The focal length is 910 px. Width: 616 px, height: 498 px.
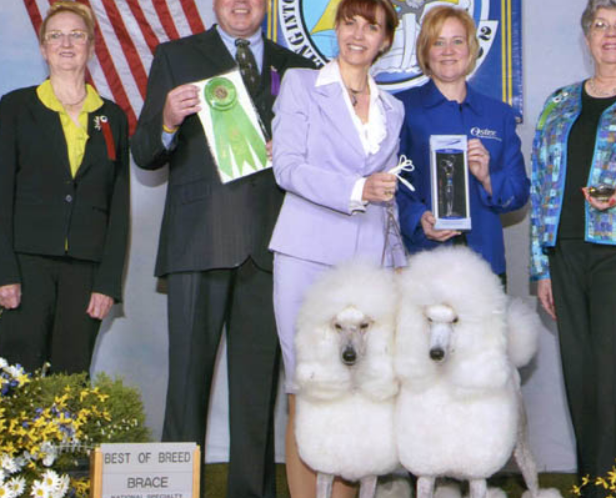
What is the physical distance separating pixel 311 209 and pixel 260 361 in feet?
2.70

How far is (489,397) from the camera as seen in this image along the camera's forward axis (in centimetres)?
233

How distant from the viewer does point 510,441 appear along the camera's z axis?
2.37 m

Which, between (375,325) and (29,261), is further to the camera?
(29,261)

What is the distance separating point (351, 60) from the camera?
2.70 m

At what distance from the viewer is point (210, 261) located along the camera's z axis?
312cm

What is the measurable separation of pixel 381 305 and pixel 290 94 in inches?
29.4

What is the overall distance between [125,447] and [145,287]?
176 cm

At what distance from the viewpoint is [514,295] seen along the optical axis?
4.19 meters

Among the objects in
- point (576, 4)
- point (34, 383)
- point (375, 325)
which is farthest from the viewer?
point (576, 4)

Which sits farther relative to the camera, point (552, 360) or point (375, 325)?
point (552, 360)

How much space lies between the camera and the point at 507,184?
291cm

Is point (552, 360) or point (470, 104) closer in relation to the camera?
point (470, 104)

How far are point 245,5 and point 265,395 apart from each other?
139 centimetres

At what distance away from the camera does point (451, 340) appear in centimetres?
228

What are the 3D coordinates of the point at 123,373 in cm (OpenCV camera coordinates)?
(-86, 58, 424)

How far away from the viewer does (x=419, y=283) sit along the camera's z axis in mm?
2322

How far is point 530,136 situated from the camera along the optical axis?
416 cm

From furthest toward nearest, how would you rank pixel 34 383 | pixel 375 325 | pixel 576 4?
1. pixel 576 4
2. pixel 34 383
3. pixel 375 325

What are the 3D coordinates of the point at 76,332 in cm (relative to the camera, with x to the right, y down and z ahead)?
(-85, 31, 335)

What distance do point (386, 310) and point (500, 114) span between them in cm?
102

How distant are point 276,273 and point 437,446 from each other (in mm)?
724

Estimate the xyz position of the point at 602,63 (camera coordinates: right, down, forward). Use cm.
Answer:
(99, -63, 301)
